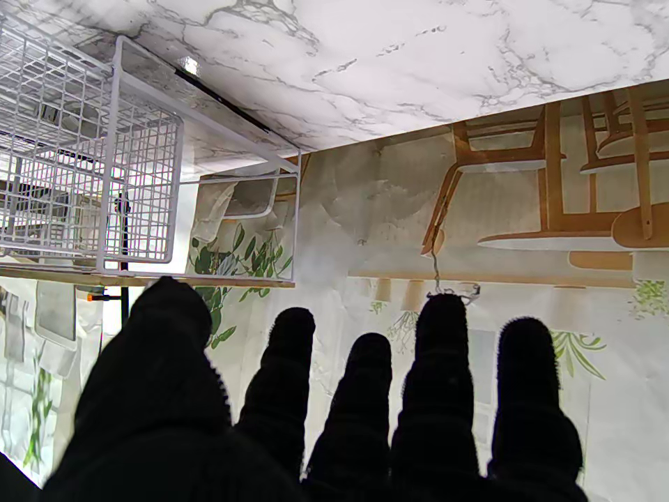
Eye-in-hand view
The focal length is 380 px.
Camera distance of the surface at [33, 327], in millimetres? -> Close to 1756 mm.
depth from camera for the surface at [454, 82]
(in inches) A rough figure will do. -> 13 in.
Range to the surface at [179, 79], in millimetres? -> Maybe 340 mm.
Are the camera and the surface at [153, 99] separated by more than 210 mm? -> Yes
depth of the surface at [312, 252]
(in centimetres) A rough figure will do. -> About 75 cm.
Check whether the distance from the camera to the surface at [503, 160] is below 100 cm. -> Yes
